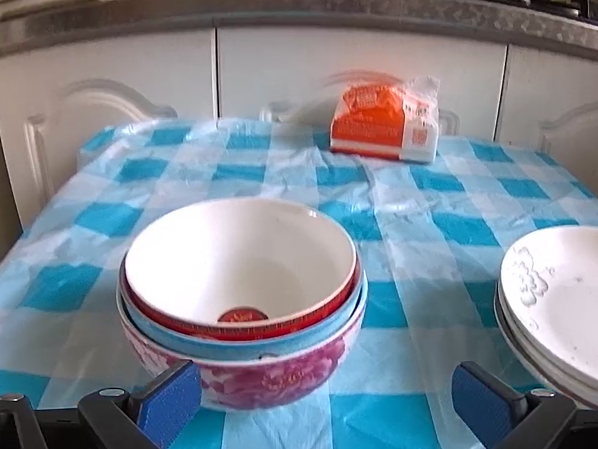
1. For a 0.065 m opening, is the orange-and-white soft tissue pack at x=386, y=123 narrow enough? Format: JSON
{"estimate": false}
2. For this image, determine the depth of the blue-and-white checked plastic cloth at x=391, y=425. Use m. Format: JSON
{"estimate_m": 0.234}
